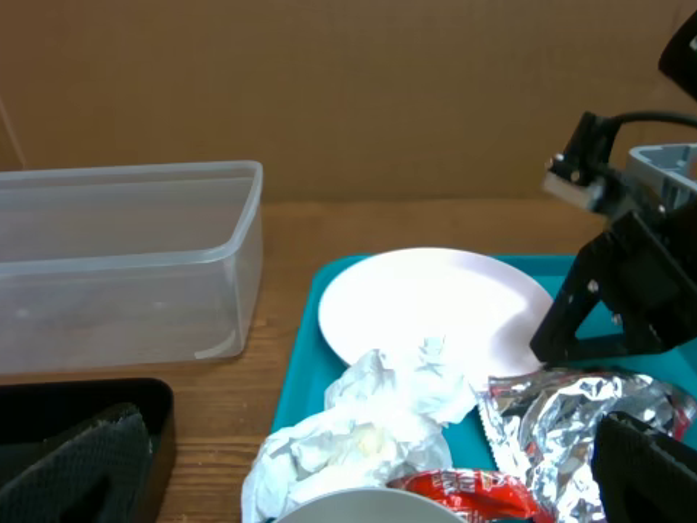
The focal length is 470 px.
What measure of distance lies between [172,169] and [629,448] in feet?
1.46

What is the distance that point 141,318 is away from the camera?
13.38 inches

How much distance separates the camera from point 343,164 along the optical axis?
611 millimetres

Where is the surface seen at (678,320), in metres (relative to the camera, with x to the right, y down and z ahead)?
(0.162, 0.029, 0.221)

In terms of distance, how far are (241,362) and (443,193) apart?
36.9 cm

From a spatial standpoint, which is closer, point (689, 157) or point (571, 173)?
point (571, 173)

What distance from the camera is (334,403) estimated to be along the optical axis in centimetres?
26.7

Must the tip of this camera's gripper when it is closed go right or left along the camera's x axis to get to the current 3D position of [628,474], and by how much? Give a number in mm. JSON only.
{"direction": "right", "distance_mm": 46}

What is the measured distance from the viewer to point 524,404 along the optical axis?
26.9 centimetres

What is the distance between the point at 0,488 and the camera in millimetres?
62

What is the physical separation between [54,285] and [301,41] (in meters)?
0.38

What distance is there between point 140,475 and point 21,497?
0.03 m

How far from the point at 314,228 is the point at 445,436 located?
32.6 cm

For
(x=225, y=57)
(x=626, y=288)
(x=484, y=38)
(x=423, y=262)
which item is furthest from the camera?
(x=225, y=57)

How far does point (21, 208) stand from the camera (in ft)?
1.54

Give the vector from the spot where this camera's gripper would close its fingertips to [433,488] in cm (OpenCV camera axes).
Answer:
(4.0, 8.3, 14.4)

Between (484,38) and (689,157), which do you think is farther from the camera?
(484,38)

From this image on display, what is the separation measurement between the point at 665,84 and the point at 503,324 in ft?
1.29

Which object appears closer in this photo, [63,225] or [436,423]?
[436,423]

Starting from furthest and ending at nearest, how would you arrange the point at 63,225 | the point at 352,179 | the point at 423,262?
the point at 352,179 > the point at 63,225 > the point at 423,262

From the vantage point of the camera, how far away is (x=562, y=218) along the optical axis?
0.55 metres

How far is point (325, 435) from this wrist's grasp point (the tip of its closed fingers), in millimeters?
164

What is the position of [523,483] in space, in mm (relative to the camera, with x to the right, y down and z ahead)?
(95, 121, 251)

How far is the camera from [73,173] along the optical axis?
0.46 metres

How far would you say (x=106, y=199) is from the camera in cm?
46.4

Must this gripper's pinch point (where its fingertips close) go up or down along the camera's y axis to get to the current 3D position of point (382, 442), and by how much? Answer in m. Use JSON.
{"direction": "down", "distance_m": 0.058}

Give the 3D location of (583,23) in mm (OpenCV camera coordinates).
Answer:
(262, -265, 510)
